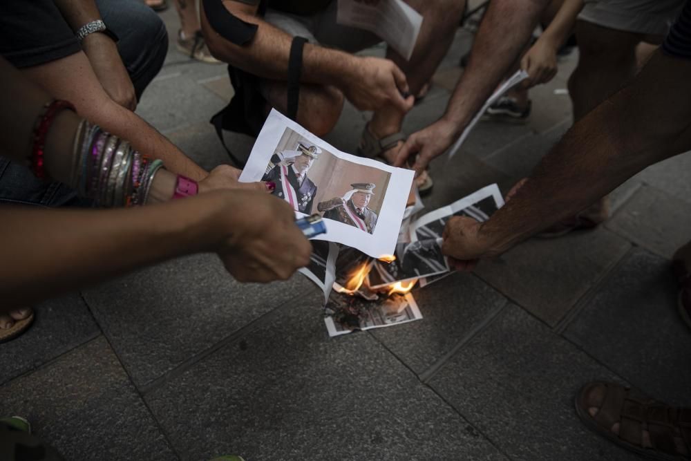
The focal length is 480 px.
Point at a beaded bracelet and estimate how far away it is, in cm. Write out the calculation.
Location: (43, 133)
Edges: (34, 173), (57, 99)
Size in the image = √((57 - 34)² + (173 - 99)²) = 77 px
Physical size ≈ 7.2 cm
Depth = focal length · physical size / size in the image = 480 · 7.2 / 77 = 44.9 cm
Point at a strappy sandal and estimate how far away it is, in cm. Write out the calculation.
Location: (385, 145)
Edges: (362, 133), (432, 186)
Size in the image = √((432 - 362)² + (186 - 133)²) = 88 px
Physical size ≈ 17.6 cm
Depth = focal length · physical size / size in the image = 480 · 17.6 / 88 = 96.0 cm
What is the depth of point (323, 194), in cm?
66.1
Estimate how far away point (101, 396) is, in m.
0.63
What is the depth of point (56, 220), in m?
0.35
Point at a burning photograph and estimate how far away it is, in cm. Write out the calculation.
Location: (332, 186)
Edges: (257, 140), (399, 227)
Size in the image = √((399 - 257)² + (227 - 140)²) = 167 px
Physical size ≈ 22.9 cm
Depth = focal length · physical size / size in the image = 480 · 22.9 / 167 = 65.8 cm
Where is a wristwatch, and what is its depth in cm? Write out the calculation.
Location: (95, 28)
Edges: (77, 30), (117, 35)
Size in the image = √((117 - 77)² + (35 - 30)²) = 40 px
Physical size ≈ 5.5 cm
Depth = focal length · physical size / size in the image = 480 · 5.5 / 40 = 66.0 cm
